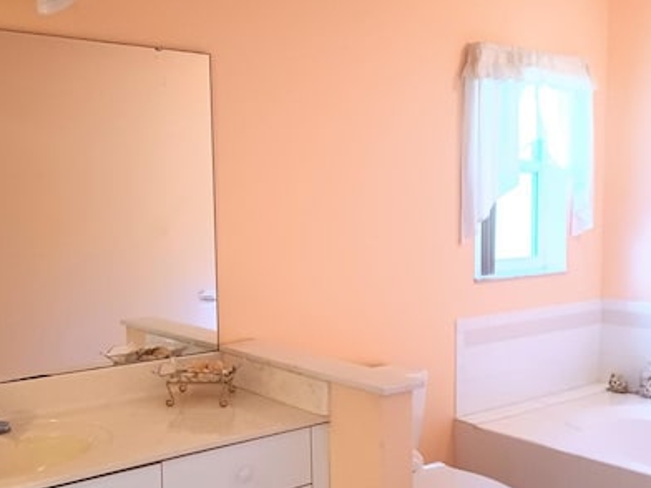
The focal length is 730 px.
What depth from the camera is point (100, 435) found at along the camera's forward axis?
1.76 meters

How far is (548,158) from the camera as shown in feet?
11.2

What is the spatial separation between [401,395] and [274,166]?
3.11 feet

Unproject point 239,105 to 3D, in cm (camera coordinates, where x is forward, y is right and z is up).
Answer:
(236, -28, 45)

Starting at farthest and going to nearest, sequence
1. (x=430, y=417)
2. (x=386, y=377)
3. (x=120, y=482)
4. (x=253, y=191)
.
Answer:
1. (x=430, y=417)
2. (x=253, y=191)
3. (x=386, y=377)
4. (x=120, y=482)

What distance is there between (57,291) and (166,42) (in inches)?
32.1

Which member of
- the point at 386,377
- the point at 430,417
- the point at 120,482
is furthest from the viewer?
the point at 430,417

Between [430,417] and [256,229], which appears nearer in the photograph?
[256,229]

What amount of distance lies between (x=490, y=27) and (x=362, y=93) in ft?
2.50

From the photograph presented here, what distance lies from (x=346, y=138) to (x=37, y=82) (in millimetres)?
1108

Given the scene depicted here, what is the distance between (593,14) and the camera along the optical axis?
3547 millimetres

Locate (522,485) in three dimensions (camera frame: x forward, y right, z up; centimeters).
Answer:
(290, 77, -95)

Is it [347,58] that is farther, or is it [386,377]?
[347,58]

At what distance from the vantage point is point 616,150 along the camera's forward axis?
3.62m

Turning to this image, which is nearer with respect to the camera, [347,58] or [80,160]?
[80,160]

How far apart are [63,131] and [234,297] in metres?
0.75

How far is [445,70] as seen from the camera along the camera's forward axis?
2957 millimetres

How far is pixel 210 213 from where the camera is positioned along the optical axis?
7.48 feet

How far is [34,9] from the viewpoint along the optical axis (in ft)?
6.31

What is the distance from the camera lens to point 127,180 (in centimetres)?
214

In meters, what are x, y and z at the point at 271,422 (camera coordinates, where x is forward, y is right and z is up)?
(1.90, -0.14, -0.47)

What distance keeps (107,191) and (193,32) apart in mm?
568

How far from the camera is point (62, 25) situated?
198 cm
